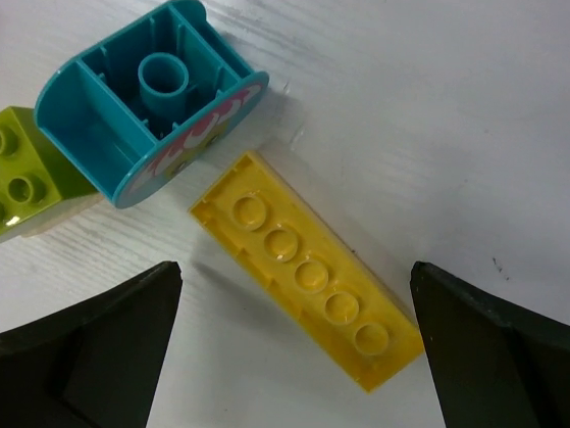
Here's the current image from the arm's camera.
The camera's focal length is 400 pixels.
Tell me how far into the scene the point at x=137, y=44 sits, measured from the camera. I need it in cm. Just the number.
11.0
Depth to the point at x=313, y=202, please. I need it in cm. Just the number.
14.9
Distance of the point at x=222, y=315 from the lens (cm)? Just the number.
16.2
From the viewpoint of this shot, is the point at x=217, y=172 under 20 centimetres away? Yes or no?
Yes
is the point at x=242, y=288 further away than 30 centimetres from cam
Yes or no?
No
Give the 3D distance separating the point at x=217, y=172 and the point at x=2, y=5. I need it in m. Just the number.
0.101
